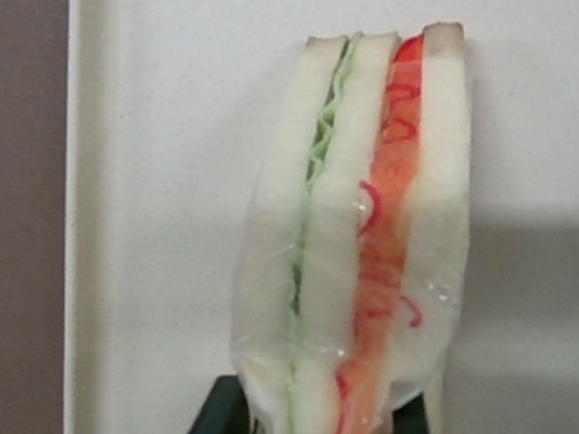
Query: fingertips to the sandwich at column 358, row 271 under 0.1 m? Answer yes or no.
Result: yes
